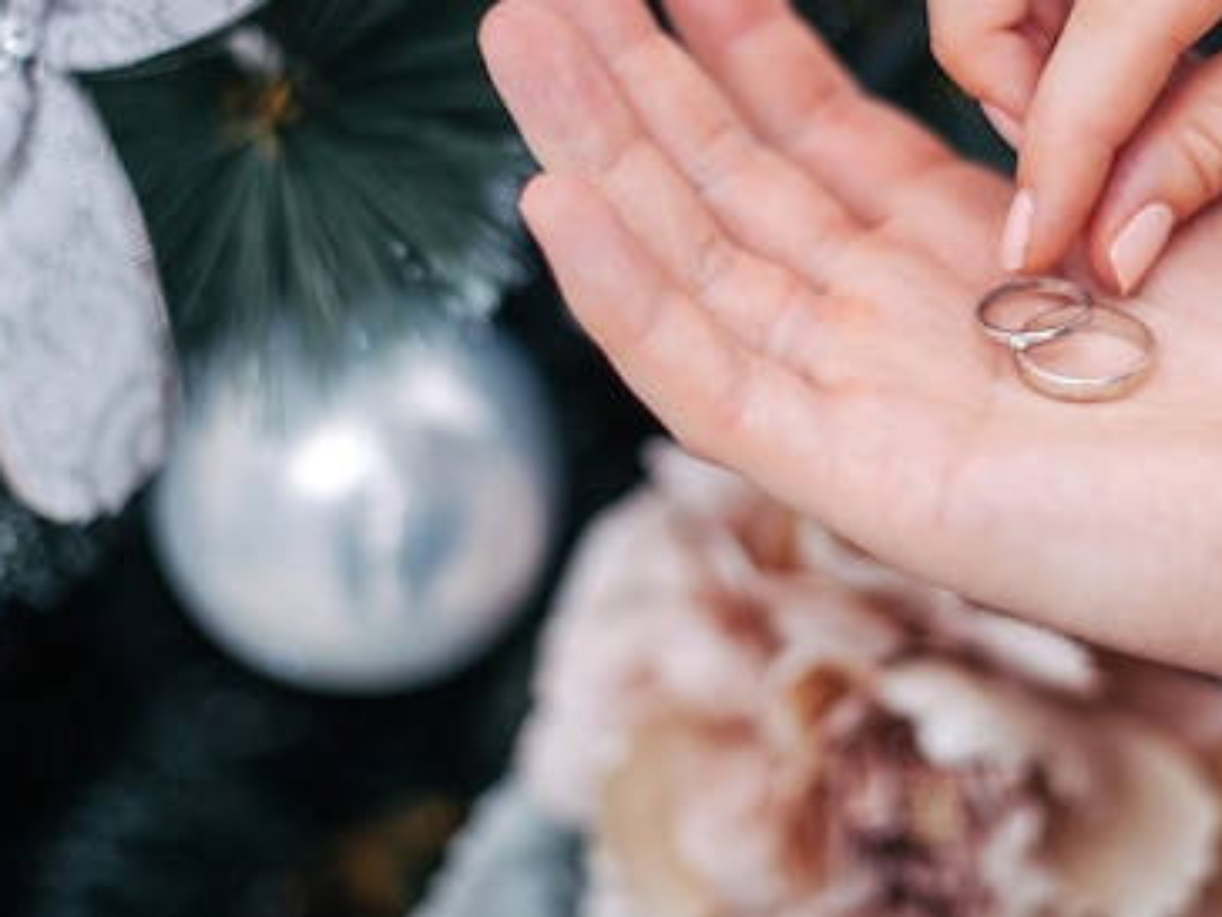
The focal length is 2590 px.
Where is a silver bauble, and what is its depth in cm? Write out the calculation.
Pixel: (360, 508)
Opposite edges: (166, 569), (552, 448)
Size in the image = sqrt((552 - 166)^2 + (569 - 448)^2) = 405 px
Physical size ≈ 7.5 cm
Depth = focal length * physical size / size in the image = 2590 * 7.5 / 405 = 48.0 cm
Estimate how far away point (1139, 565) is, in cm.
40.3
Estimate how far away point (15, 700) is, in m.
0.56
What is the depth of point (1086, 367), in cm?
42.9
